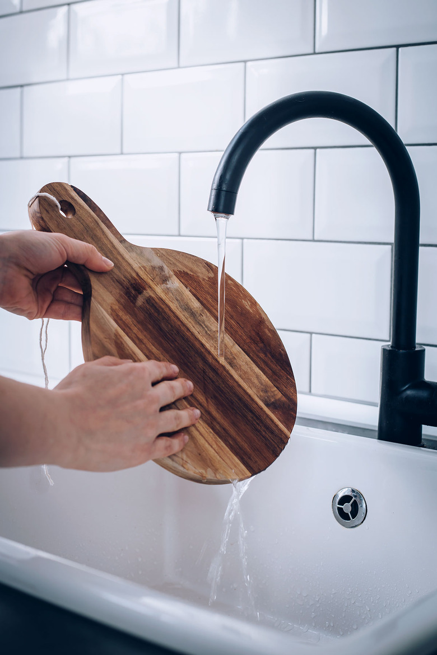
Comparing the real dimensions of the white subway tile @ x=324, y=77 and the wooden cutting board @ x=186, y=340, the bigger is the wooden cutting board.
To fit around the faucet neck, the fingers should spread 204 millimetres.
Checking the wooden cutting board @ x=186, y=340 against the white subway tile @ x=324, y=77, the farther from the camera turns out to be the white subway tile.
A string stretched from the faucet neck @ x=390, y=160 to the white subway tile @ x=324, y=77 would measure 196 millimetres.
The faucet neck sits 738 millimetres from the camera.
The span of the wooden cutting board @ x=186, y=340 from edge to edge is 196 millimetres.
